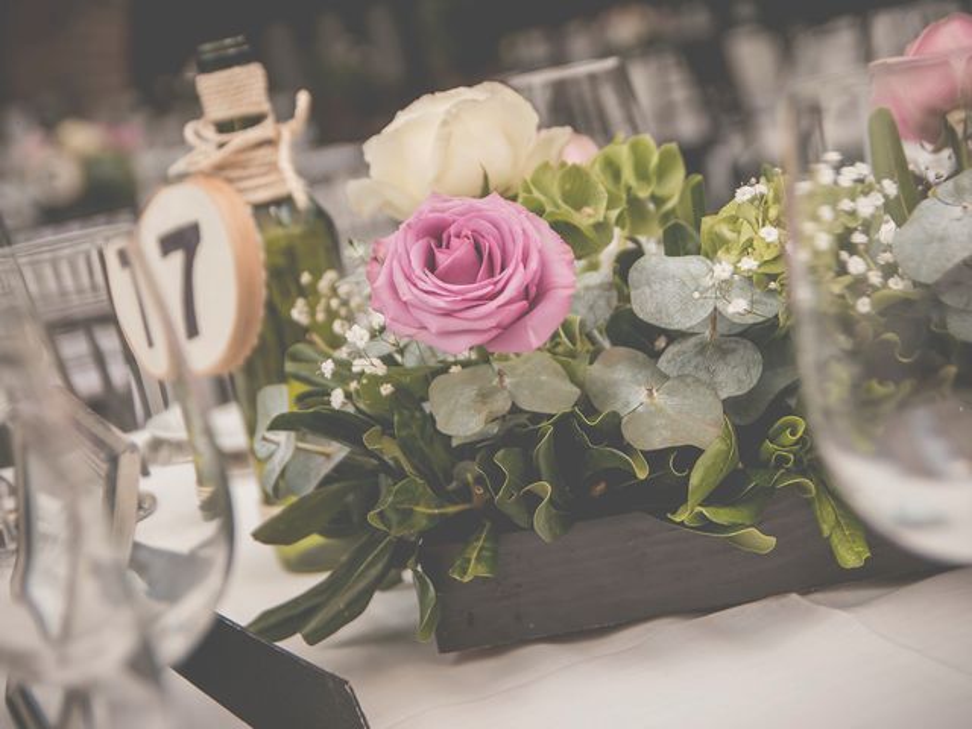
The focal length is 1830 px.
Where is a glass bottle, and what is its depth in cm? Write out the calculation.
Location: (281, 252)
Opposite edges: (242, 37), (251, 435)
Size in pixels = √((251 - 242)² + (435 - 37)²) = 398 px
Real size ≈ 21.1 cm
Distance from the camera = focal length · real size / size in pixels = 1830 · 21.1 / 398 = 97.0 cm
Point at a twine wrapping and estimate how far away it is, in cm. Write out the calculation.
Location: (249, 145)
Opposite edges: (208, 73), (301, 208)
Size in pixels = √((301 - 208)² + (208 - 73)²) = 164 px
Real size ≈ 8.5 cm
Distance from the camera = focal length · real size / size in pixels = 1830 · 8.5 / 164 = 94.8 cm
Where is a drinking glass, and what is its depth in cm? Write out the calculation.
Location: (585, 97)
Opposite edges: (506, 79), (643, 113)
Size in pixels = √((643 - 506)² + (113 - 79)²) = 141 px
Real size ≈ 8.3 cm
Distance from the camera = focal length · real size / size in pixels = 1830 · 8.3 / 141 = 107.7 cm
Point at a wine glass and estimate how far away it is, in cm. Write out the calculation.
Location: (178, 491)
Opposite edges: (135, 236), (190, 649)
Size in pixels = √((190 - 135)² + (649 - 236)²) = 417 px
Real size ≈ 14.3 cm
Distance from the camera = focal length · real size / size in pixels = 1830 · 14.3 / 417 = 62.8 cm
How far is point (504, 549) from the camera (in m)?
0.771
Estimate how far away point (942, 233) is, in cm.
68.0
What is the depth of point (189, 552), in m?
0.628
